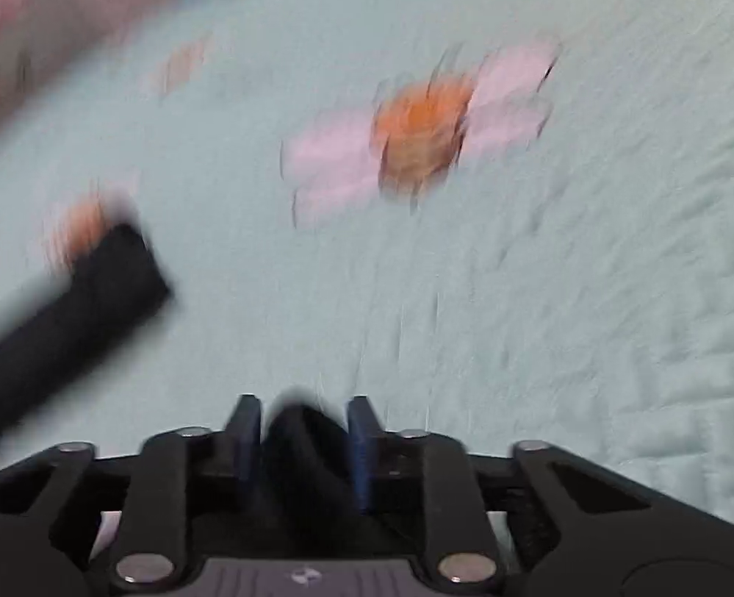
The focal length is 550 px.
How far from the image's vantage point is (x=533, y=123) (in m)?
0.270

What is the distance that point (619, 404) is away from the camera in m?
0.157

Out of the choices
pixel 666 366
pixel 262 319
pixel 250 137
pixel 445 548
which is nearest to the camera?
pixel 445 548

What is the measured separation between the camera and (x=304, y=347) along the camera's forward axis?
0.755 ft

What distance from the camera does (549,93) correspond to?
0.283 m

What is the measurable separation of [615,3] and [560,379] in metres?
0.312

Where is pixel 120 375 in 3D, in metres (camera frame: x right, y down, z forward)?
(-0.132, 0.042, 0.271)

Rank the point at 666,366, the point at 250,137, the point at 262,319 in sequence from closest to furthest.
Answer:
1. the point at 666,366
2. the point at 262,319
3. the point at 250,137

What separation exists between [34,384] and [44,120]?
1.007m

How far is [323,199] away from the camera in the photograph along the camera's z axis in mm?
305

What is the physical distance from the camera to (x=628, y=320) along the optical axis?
0.174 metres

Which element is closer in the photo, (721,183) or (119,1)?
(721,183)

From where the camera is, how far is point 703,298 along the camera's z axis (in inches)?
6.52

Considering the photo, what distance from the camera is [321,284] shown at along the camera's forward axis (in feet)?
0.834

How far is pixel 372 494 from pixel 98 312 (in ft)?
0.834

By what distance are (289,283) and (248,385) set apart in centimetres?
5.9

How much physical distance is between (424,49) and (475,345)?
0.286 metres

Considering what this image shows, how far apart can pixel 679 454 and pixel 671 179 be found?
0.410 ft

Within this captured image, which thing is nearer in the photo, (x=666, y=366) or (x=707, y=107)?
(x=666, y=366)

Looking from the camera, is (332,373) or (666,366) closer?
(666,366)

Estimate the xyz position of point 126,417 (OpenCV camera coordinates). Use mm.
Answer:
(-117, 60, 245)

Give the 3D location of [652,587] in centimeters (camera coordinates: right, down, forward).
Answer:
(3.5, 3.4, 5.2)

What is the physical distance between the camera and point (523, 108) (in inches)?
11.17
